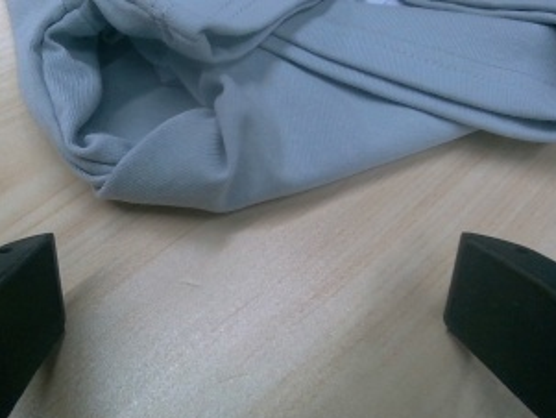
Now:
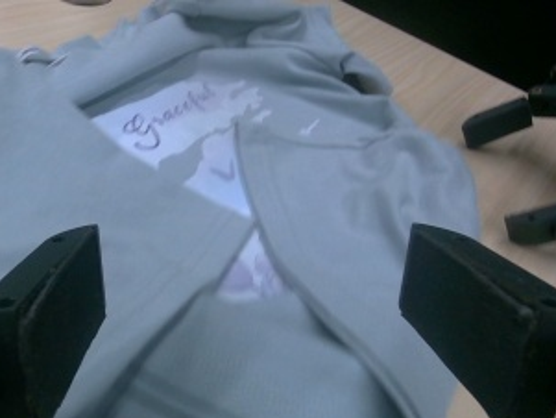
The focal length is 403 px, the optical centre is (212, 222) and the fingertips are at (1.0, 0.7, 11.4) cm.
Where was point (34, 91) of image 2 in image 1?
out of view
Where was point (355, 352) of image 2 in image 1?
[524, 12]
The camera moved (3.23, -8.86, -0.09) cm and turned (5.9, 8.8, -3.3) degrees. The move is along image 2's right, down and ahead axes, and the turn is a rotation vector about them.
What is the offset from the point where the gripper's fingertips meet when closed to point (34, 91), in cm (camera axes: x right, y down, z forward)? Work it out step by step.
Match in image 1: out of view, so can't triangulate
Depth by eye ≈ 22.0 cm
Right of the camera = (x − centre x) × depth ÷ focal length = (34 − 212) × 22.0 ÷ 403 = -9.7 cm
Down from the camera = (y − centre y) × depth ÷ focal length = (91 − 222) × 22.0 ÷ 403 = -7.2 cm
From the fingertips = (right, down, depth) − fingertips = (-9.7, -7.2, 22.0) − (1.0, 0.7, 11.4) = (-10.7, -7.9, 10.6) cm
Between the fingers? no
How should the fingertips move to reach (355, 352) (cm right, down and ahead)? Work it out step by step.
Match in image 1: (524, 12)
Lens distortion: small
With the camera's turn undone = (524, 12) rotated by (-5.9, -8.8, 3.3) degrees = (433, 93)
Parallax in y = 93 − 352 = -259 px
Pixels from centre = 93 − 222 = -129 px
Depth = (focal length × move down − pixels from centre × move ahead) ÷ parallax = (403 × (-8.86) − (-129) × (-0.09)) ÷ (-259) = (-3570.58 − 11.61) ÷ (-259) = -3582.19 ÷ (-259) = 13.8 cm
Right of the camera = (x − centre x) × depth ÷ focal length = (355 − 212) × 13.8 ÷ 403 = 4.9 cm
Down from the camera = (y − centre y) × depth ÷ focal length = (352 − 222) × 13.8 ÷ 403 = 4.5 cm
From the fingertips = (right, down, depth) − fingertips = (4.9, 4.5, 13.8) − (1.0, 0.7, 11.4) = (3.9, 3.8, 2.4) cm
Between the fingers? no
